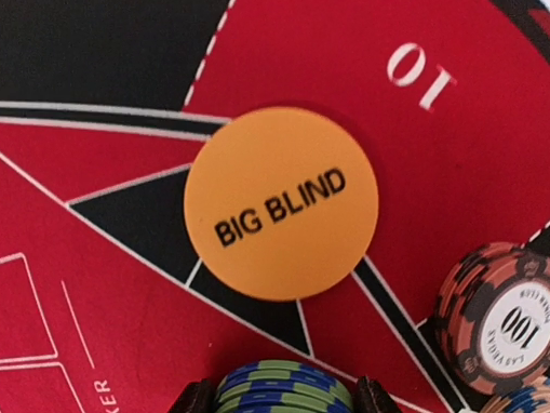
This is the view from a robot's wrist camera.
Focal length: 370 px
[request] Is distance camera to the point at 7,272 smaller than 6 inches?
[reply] Yes
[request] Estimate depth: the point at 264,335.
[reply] The camera is 3.8 inches from the point at 264,335.
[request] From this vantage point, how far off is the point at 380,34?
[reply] Approximately 3.6 inches.
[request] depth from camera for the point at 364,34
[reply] Roughly 3.6 inches from the viewpoint.
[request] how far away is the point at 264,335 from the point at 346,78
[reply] Around 2.9 inches.
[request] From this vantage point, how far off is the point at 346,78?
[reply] About 3.6 inches.
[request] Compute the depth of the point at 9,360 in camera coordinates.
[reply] Close to 3.9 inches.
